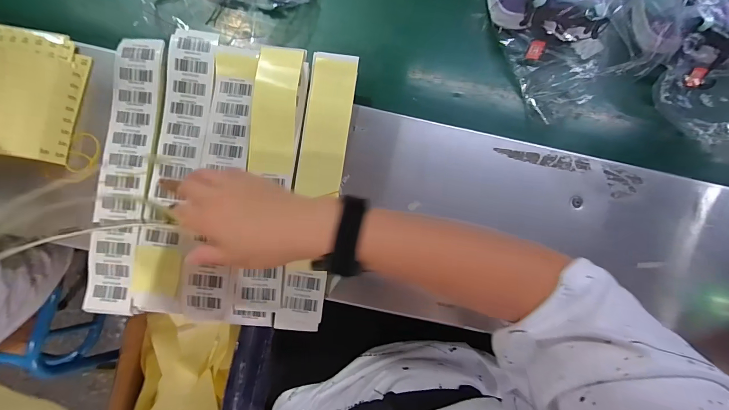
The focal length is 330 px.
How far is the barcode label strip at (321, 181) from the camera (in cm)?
39.6
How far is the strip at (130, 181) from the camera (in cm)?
38.6
